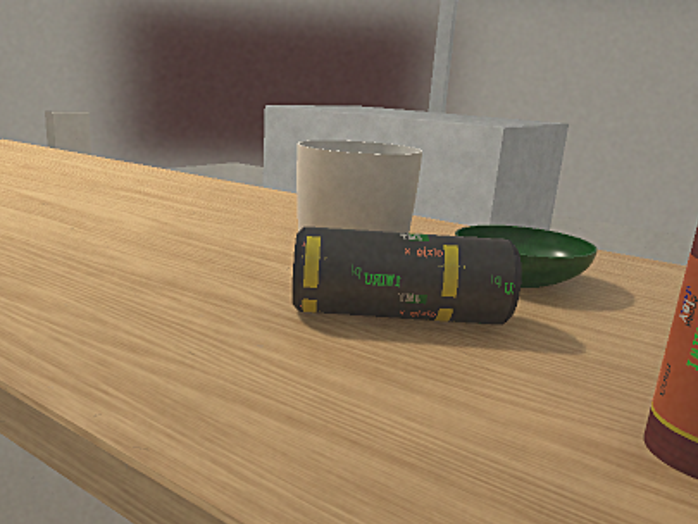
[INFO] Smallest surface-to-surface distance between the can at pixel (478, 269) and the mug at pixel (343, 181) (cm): 7.0
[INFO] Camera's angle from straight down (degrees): 75
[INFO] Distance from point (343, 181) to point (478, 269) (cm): 14.6
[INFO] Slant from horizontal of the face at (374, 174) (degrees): 88
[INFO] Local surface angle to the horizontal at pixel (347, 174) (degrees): 88
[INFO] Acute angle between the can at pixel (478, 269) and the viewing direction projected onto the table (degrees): 89
